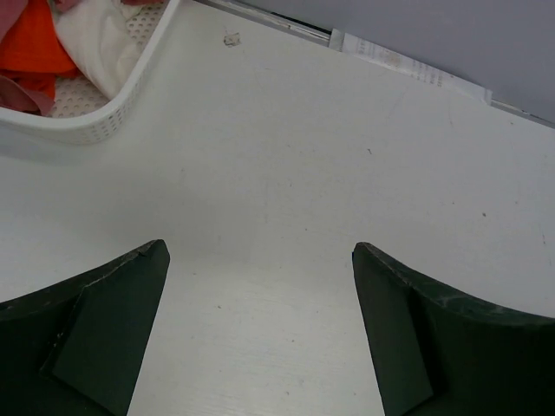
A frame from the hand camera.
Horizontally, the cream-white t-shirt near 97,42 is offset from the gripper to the left.
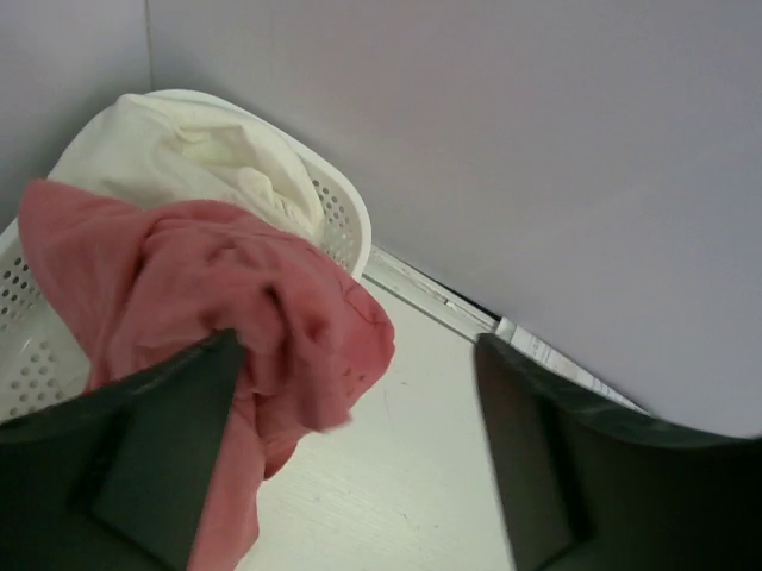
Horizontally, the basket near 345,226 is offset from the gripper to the left.
